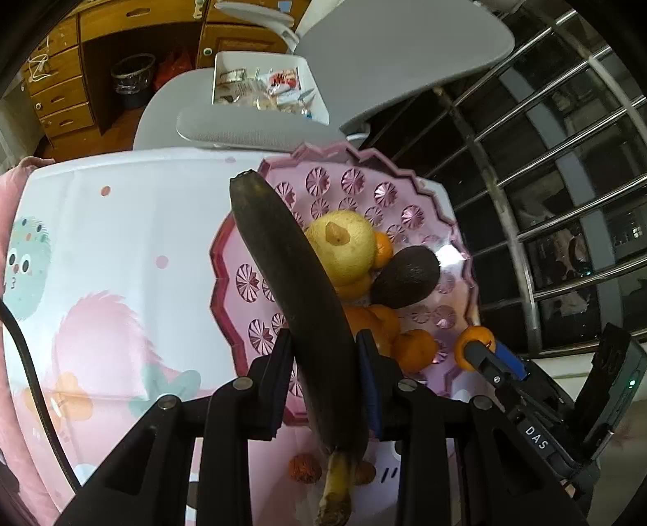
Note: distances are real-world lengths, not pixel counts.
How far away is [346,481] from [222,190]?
0.872ft

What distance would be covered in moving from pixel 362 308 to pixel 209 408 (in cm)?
15.0

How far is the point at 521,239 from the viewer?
38.5cm

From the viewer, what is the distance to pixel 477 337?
0.645 ft

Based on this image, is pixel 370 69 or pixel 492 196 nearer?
pixel 370 69

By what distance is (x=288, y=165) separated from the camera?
8.40 inches

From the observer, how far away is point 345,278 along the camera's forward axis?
21.5 cm

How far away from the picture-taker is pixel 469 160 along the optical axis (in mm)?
470

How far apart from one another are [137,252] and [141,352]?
93 mm

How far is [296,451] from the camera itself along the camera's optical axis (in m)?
0.199

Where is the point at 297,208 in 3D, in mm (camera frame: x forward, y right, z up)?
(241, -25, 52)

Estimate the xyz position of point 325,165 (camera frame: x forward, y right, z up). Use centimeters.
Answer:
(23.8, 0.2, 9.7)

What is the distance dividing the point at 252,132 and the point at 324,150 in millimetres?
95

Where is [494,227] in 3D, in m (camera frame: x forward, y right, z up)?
(0.439, 0.355, 0.078)

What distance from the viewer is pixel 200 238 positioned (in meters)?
0.225

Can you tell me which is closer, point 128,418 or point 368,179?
point 128,418

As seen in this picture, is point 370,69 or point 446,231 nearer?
point 446,231

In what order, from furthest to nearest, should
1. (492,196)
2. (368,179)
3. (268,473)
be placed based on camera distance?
(492,196)
(368,179)
(268,473)

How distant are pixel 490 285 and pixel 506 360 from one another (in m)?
0.344

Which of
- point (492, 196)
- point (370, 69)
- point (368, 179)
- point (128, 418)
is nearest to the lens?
point (128, 418)

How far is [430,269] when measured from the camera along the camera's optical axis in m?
0.242

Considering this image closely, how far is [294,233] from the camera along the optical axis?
0.350ft

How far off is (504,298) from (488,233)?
14.0 cm
